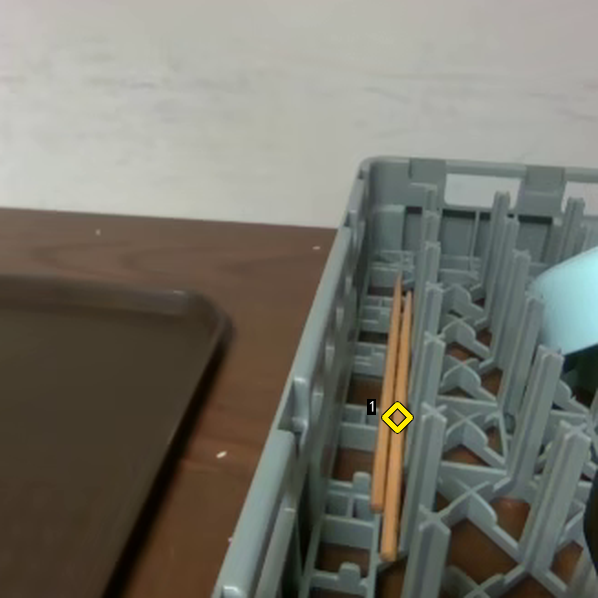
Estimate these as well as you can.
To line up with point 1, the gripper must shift right.
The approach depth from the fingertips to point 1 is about 202 mm.
